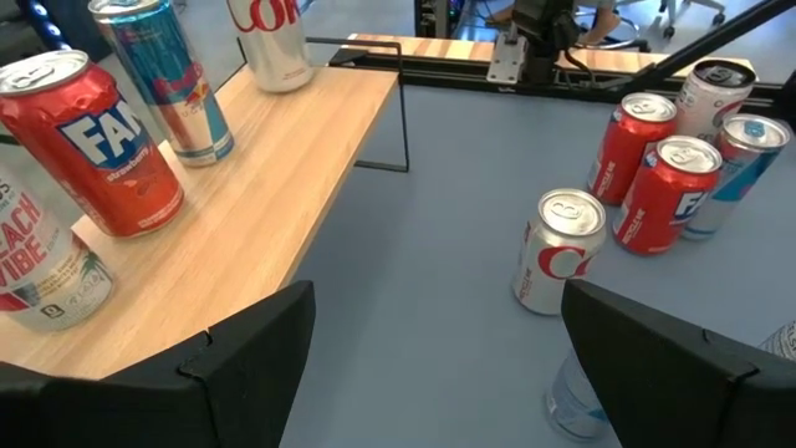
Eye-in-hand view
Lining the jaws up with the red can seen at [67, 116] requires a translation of 0.213 m left and 0.036 m up.
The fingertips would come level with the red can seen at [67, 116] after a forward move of 0.152 m.
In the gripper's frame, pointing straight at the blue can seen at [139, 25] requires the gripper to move up.
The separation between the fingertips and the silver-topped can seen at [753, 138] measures 0.433 m.
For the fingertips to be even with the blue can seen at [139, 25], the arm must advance 0.207 m.
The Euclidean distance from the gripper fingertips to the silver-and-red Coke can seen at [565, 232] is 0.254 m.
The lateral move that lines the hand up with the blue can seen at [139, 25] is 0.191 m left.
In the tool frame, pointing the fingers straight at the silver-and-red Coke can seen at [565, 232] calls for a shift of 0.123 m right and 0.061 m down.
